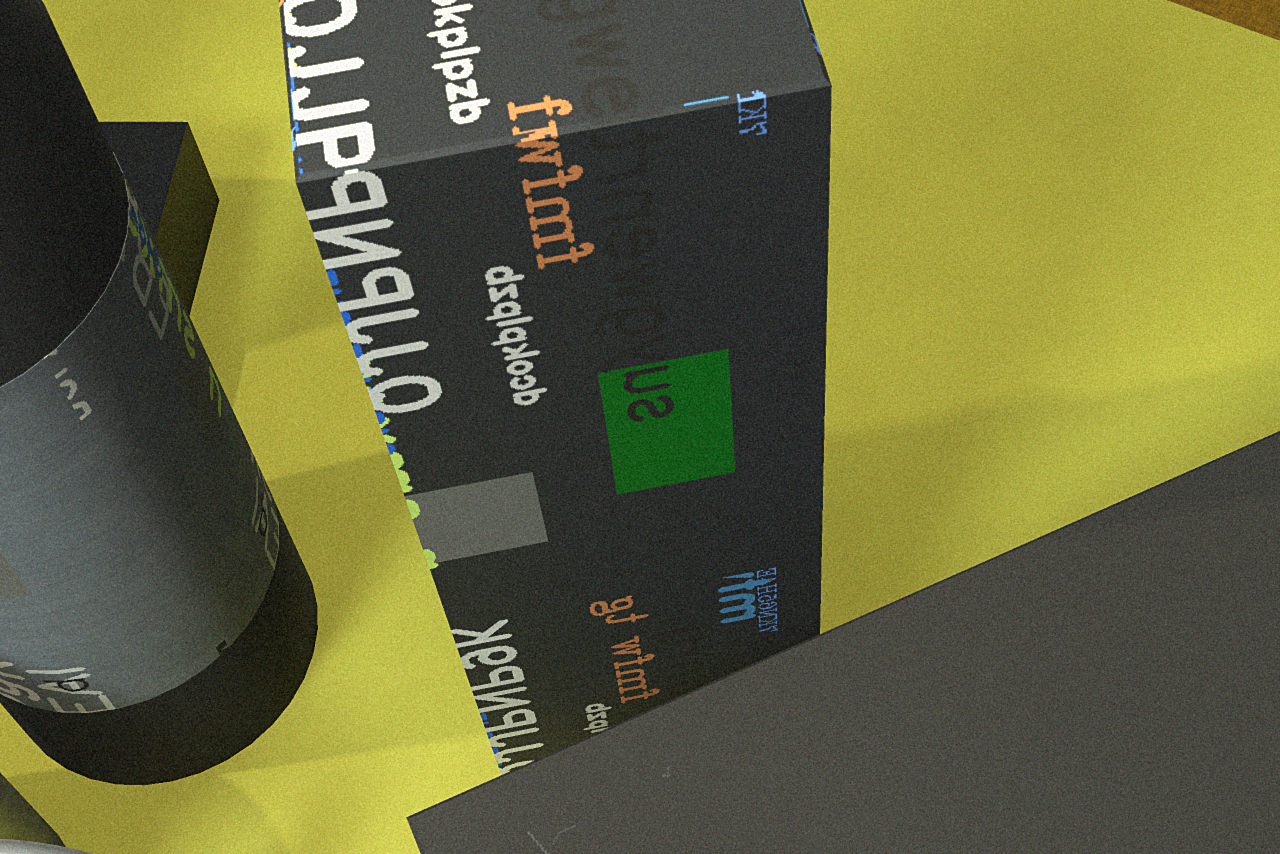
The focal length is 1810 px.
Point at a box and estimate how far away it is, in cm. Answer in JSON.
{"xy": [584, 326], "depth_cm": 28.1}
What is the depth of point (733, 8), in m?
0.255
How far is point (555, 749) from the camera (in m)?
0.406
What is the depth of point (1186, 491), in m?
0.356
